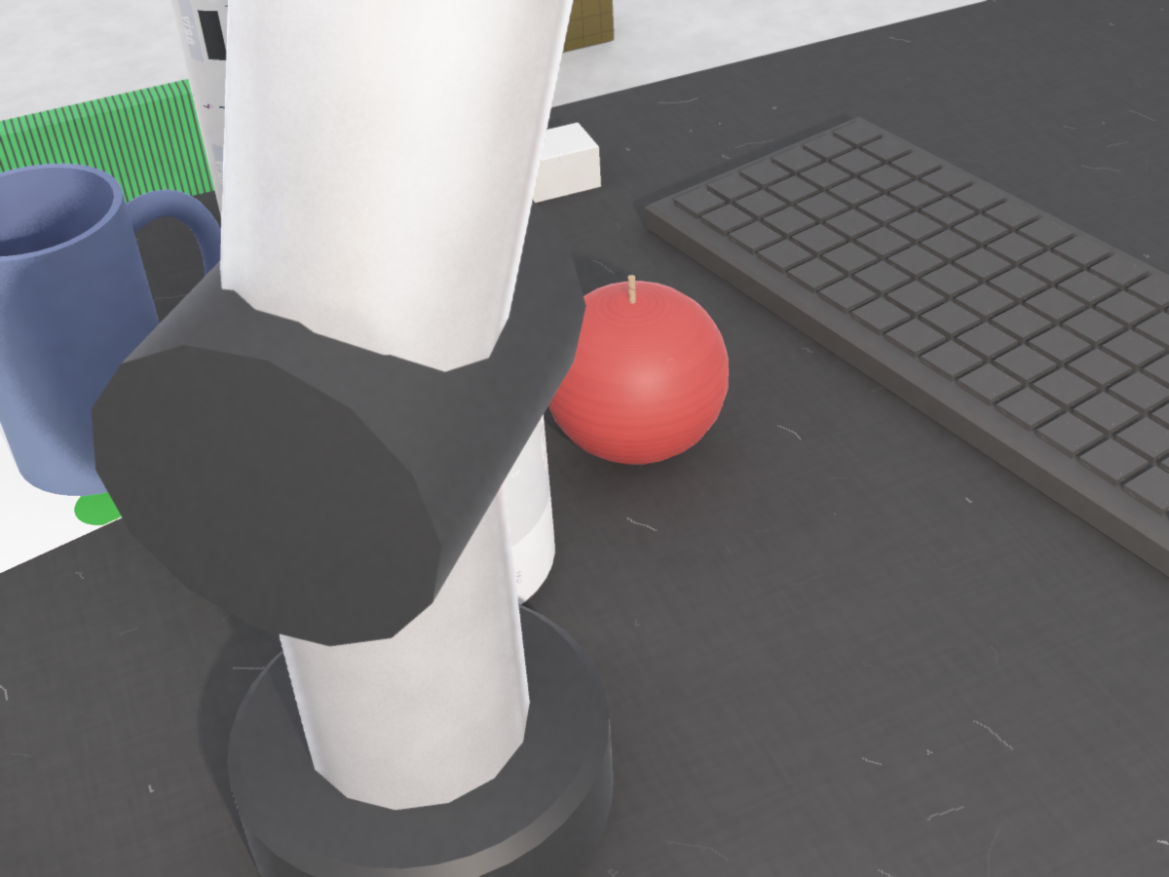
How much distance separates the camera from the mug at [73, 308]? ~51.2 cm
how far away is the spot at pixel [583, 427] from the camera in this shot ~52.9 cm
I want to know how far the spot at pixel [910, 450] is from the camera. ~55.5 cm
In this image, which is closer: the spot at pixel [32, 89] or the spot at pixel [10, 291]? the spot at pixel [10, 291]
Which one is more distant from the lens: the spot at pixel [426, 744] or the spot at pixel [87, 469]? the spot at pixel [87, 469]
How far off is the spot at pixel [594, 516] from whoever took this picture? ~53.6 cm
